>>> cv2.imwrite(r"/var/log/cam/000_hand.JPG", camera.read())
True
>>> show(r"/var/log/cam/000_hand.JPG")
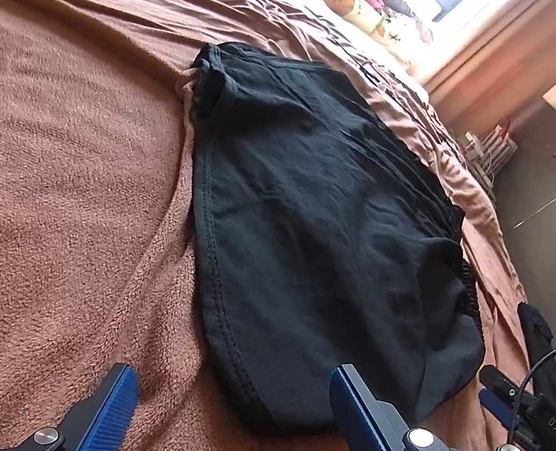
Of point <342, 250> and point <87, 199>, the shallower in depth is point <87, 199>.
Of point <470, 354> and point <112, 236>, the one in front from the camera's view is point <112, 236>.
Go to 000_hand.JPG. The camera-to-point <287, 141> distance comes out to 25 centimetres.
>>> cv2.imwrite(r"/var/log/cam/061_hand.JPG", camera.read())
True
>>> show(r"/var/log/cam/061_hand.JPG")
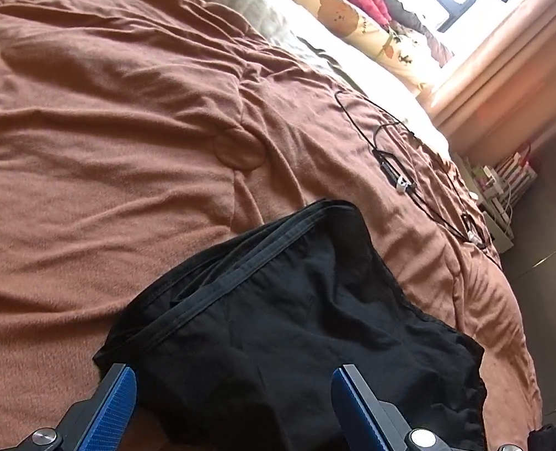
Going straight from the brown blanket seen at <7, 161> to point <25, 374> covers 17 centimetres.
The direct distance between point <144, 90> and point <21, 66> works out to 14 centimetres.
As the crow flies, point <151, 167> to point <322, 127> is 30 centimetres.
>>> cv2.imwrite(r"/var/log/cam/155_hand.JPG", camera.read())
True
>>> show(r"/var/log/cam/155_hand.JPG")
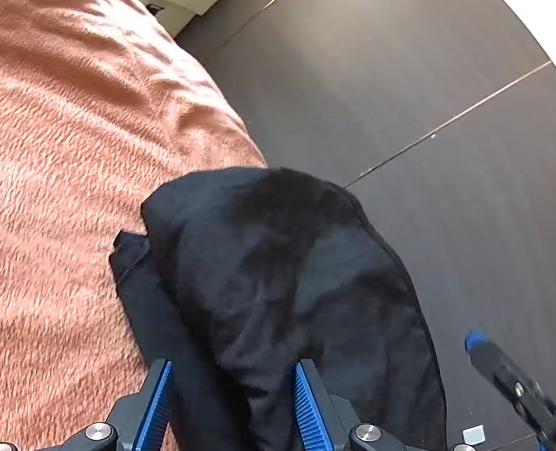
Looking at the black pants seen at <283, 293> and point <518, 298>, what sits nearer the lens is the black pants seen at <283, 293>.
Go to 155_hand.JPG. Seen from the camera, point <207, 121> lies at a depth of 25 centimetres.
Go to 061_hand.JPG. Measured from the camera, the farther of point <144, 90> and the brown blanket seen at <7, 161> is point <144, 90>.
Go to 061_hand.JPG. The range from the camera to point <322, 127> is 50 centimetres.
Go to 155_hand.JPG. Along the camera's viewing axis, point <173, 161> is 20 centimetres out.
